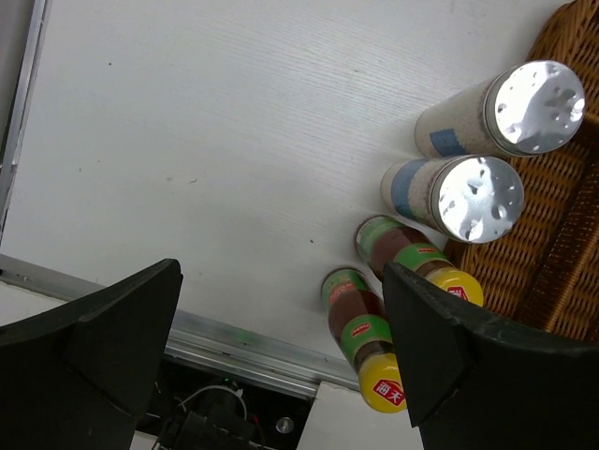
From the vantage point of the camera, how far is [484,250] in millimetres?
386

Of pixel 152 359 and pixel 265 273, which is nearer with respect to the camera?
pixel 152 359

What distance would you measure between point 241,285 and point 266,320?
0.156 ft

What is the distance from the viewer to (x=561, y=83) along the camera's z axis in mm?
223

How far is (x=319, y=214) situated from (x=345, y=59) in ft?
0.51

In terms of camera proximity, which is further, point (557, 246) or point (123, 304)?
point (557, 246)

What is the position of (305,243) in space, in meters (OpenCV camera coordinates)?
(0.014, 0.016, 0.389)

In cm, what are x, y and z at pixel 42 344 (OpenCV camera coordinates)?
(-4.9, 2.3, 7.1)

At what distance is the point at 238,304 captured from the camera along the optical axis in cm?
40.0

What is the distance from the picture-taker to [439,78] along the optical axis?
36.5 centimetres

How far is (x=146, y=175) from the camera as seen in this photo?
379 millimetres

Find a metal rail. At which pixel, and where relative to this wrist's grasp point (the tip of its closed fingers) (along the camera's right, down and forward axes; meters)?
[235,338], offset (-0.058, 0.106, 0.260)

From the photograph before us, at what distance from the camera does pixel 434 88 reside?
366 millimetres

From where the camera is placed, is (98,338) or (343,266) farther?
(343,266)

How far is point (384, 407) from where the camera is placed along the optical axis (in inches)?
8.34

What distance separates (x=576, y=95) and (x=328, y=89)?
20.7 centimetres

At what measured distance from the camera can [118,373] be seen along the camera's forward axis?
0.10 m

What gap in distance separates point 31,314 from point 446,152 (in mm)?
456
